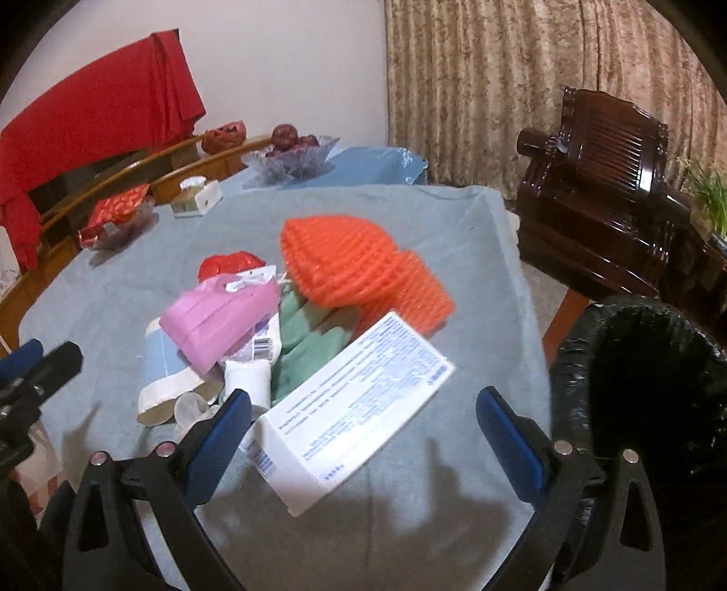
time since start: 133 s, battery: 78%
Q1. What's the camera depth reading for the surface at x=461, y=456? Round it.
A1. 14 centimeters

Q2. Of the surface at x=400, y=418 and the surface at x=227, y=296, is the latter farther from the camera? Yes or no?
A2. yes

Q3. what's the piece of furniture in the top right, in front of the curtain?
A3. it's a dark wooden armchair.

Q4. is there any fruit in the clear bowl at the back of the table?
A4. yes, there is

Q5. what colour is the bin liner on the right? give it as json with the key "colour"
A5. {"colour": "black"}

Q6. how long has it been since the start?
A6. 133 seconds

